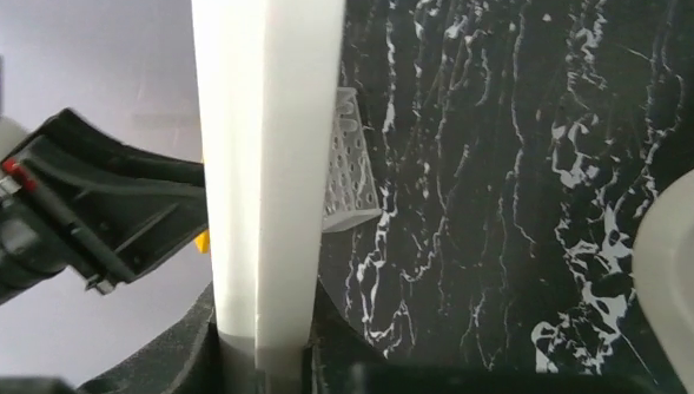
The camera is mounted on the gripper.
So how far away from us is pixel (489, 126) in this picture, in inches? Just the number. 15.4
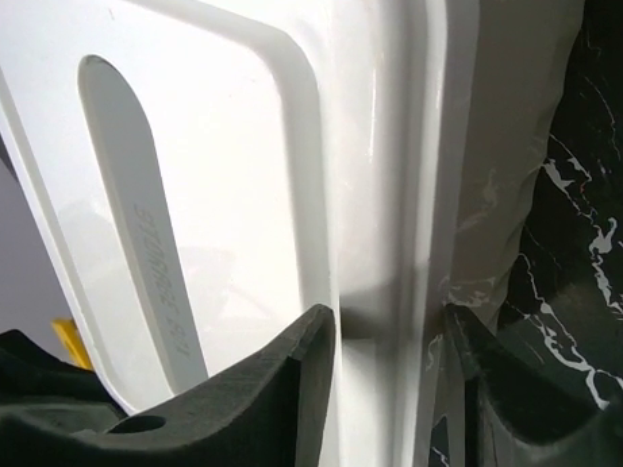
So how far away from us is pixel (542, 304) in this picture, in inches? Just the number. 11.9
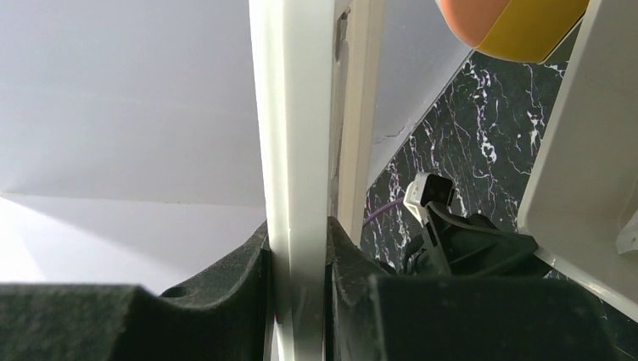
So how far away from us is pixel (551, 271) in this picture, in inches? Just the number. 14.0
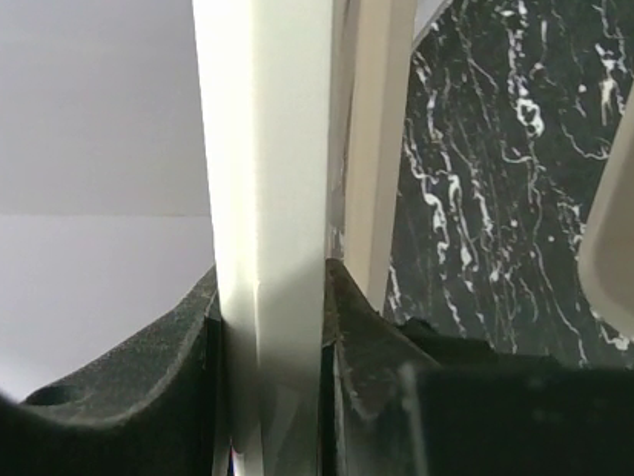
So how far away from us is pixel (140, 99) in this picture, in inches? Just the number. 31.8
